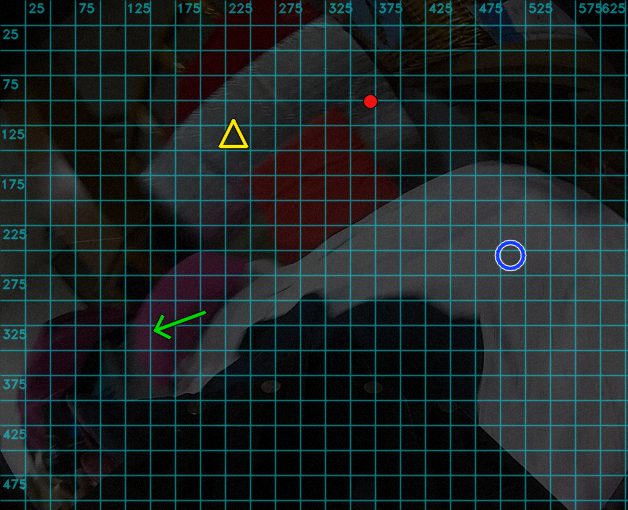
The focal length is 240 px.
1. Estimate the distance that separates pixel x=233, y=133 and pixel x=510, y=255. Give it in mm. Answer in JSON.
{"answer_mm": 848}
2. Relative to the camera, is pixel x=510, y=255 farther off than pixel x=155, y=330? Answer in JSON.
{"answer": false}
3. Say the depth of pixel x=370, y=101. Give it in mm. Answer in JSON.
{"answer_mm": 609}
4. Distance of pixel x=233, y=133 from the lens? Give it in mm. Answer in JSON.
{"answer_mm": 692}
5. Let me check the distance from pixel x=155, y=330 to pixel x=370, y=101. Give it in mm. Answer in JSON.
{"answer_mm": 894}
